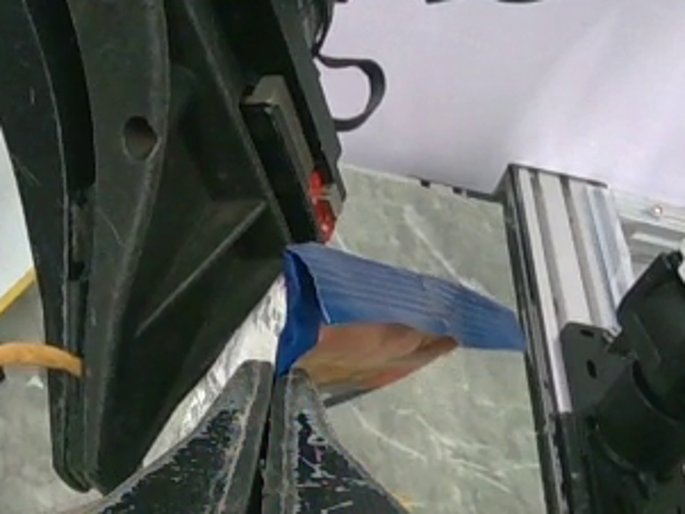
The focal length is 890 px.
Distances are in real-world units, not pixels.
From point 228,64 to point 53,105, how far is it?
0.132ft

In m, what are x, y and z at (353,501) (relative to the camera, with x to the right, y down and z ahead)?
(0.001, 0.024, 0.086)

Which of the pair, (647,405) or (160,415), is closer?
(160,415)

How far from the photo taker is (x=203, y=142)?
0.210 m

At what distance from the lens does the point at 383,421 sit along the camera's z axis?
56.4cm

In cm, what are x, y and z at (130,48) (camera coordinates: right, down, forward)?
(-4.4, -4.3, 18.3)

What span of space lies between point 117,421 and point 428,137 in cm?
62.5

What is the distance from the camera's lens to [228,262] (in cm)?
22.5

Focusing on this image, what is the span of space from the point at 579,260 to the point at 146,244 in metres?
0.589

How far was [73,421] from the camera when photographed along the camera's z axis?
197 mm

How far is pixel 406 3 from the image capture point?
2.313 feet

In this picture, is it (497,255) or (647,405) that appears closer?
(647,405)

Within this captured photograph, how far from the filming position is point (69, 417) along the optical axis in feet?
0.647

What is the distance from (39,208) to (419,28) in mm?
562

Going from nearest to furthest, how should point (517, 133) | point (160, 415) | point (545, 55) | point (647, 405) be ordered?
point (160, 415) < point (647, 405) < point (545, 55) < point (517, 133)

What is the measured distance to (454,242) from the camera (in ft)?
2.341

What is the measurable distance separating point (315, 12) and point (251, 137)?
0.049 m

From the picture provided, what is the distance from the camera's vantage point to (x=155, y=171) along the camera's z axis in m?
0.190

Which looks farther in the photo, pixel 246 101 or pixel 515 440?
pixel 515 440

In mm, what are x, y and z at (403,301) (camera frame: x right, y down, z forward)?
(11, 8, 160)

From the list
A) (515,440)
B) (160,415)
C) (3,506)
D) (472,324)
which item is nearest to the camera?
(472,324)

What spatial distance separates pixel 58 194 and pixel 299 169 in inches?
2.34

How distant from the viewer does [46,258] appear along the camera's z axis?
0.655ft
